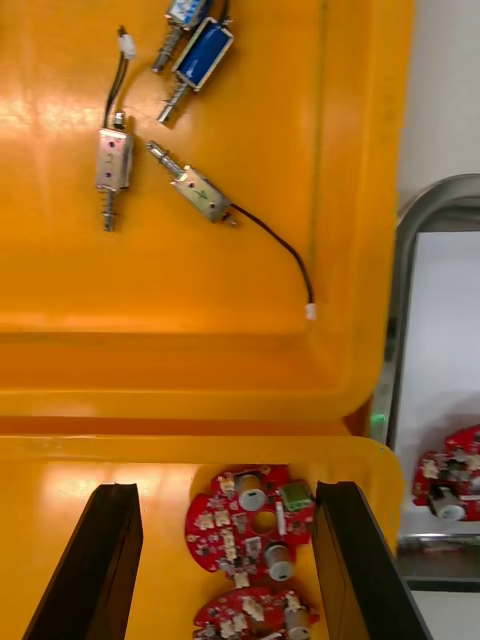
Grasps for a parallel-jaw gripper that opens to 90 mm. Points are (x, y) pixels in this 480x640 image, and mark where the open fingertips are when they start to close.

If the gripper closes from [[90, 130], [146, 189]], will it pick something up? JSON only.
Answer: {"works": true}

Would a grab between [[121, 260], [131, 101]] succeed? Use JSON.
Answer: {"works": false, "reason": "blocked"}

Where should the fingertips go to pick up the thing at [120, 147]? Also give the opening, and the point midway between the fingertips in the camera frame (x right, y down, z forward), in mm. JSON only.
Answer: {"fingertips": [[80, 174], [146, 191]], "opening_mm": 37, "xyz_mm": [-64, -69, 213]}

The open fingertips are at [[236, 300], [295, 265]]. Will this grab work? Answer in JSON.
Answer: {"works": false, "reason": "misses"}

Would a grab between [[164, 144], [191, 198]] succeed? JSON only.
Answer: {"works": false, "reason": "too_narrow"}

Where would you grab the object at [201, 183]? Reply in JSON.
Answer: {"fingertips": [[186, 226], [227, 167]]}

